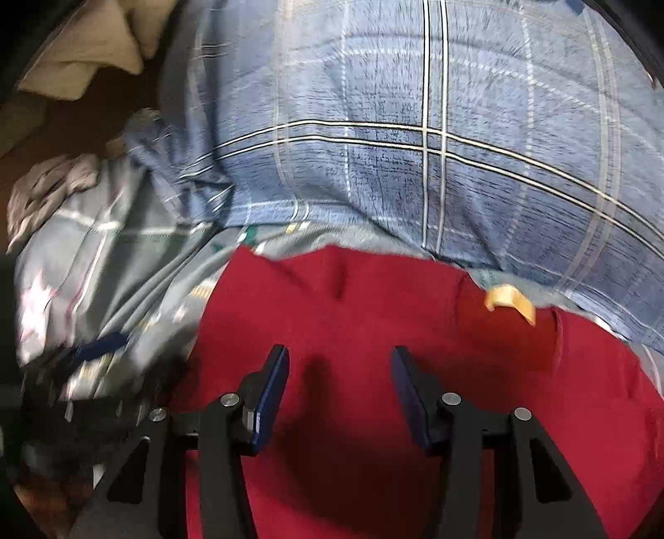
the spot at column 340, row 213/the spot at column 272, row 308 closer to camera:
the spot at column 272, row 308
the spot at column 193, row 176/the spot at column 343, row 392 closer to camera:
the spot at column 343, row 392
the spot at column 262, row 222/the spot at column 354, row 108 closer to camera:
the spot at column 354, row 108
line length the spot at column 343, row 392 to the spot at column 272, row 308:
7cm
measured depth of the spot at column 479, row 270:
19cm
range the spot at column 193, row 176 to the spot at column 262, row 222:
12cm
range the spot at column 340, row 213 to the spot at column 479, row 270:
13cm
